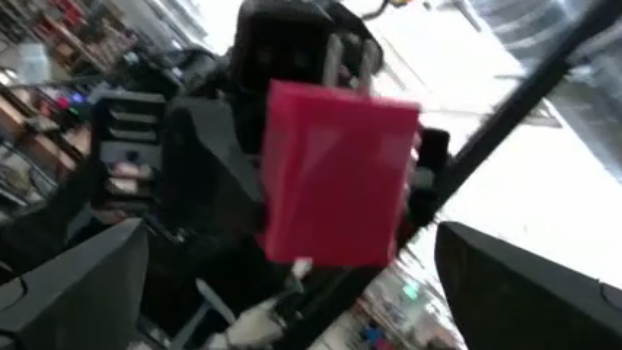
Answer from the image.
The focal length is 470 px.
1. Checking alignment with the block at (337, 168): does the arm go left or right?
Right
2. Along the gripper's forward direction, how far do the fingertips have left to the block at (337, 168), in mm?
Approx. 44 mm
